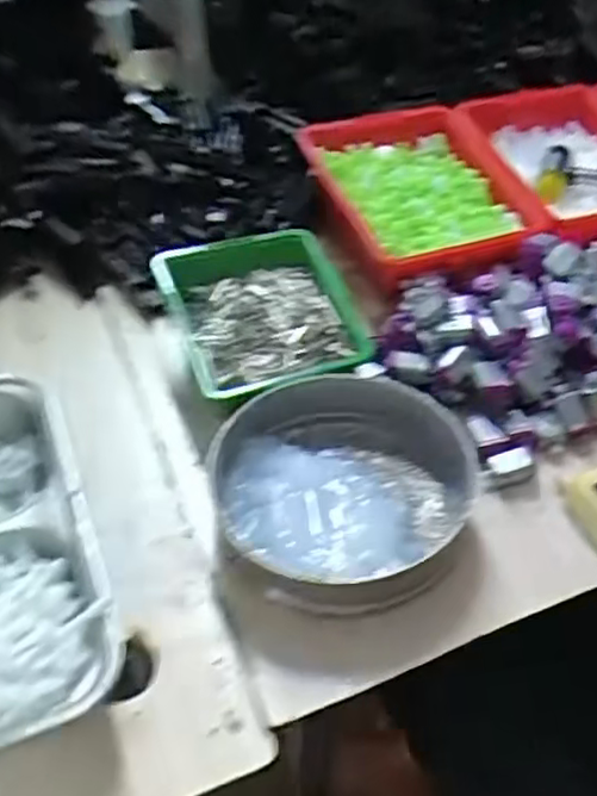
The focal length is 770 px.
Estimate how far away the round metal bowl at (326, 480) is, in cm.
43.1
